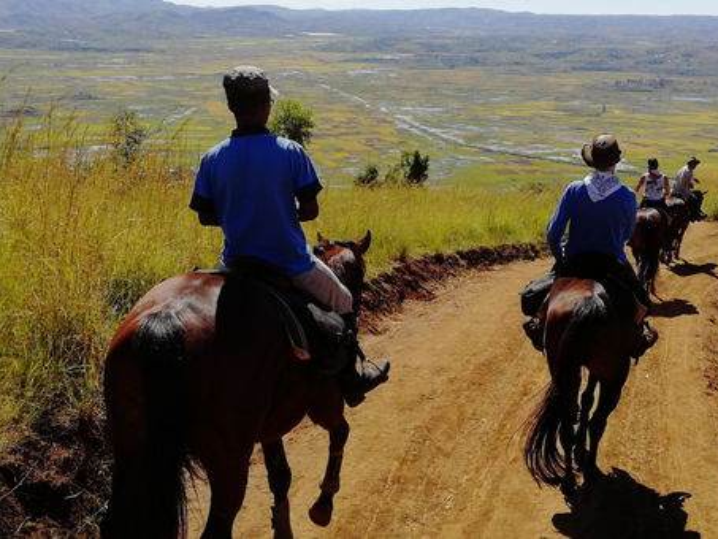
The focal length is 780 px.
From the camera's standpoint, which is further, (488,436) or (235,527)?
(488,436)

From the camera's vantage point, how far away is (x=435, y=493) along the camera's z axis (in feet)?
18.7

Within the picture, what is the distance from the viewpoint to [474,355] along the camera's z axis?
340 inches

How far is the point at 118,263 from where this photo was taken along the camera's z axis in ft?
21.6

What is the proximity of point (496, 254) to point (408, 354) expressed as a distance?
6177mm

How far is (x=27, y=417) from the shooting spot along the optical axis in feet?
16.2

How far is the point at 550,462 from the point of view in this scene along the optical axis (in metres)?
5.55

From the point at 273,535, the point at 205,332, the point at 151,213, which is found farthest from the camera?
the point at 151,213

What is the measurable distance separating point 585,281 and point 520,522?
5.97 feet

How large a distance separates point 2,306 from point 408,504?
303cm

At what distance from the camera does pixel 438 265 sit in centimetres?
1267

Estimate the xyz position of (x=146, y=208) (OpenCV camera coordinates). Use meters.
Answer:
(-2.14, -0.62, 8.14)

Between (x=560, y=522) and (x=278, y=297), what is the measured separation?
2812 mm

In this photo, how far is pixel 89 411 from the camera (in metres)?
5.24

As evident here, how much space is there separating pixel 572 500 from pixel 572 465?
0.53 m

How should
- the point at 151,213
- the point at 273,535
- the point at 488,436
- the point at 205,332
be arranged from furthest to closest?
the point at 151,213 → the point at 488,436 → the point at 273,535 → the point at 205,332

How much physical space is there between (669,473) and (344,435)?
2822 mm

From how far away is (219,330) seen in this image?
12.0ft

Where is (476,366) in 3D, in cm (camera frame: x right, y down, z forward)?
(126, 105, 829)

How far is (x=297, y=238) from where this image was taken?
435cm

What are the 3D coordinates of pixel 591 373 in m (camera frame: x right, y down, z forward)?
(1.80, 0.80, 5.86)

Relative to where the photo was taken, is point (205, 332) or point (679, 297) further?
point (679, 297)
